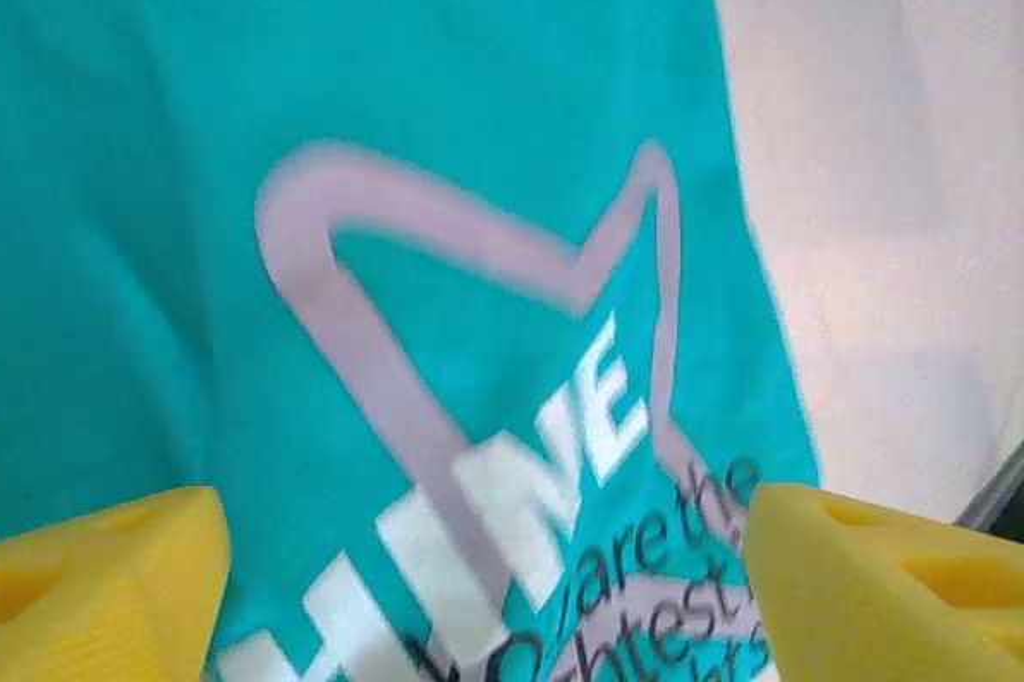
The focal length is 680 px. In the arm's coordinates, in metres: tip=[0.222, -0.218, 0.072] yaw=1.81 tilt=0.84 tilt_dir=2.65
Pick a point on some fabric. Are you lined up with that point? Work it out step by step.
Fabric: pixel (342, 93)
Where the gripper would land if lowered vertically: (352, 480)
Gap right in the picture ≈ -0.004 m
Gap up in the picture ≈ 0.076 m
Picture right, in the arm's axes = (cos(yaw), sin(yaw)) = (cos(1.81), sin(1.81)) = (-0.237, 0.972)
Picture up, in the arm's axes = (-sin(yaw), cos(yaw)) = (-0.972, -0.237)
Move = gap right * picture right + gap up * picture up = -0.004 * (-0.237, 0.972) + 0.076 * (-0.972, -0.237) = (-0.073, -0.022) m
Target = tip + move = (0.222, -0.218) + (-0.073, -0.022) = (0.149, -0.240) m
Distance to move = sqrt((-0.073)^2 + (-0.022)^2) = 0.076 m
Lined up (within 0.02 m)? 0.076 >= 0.02, so no
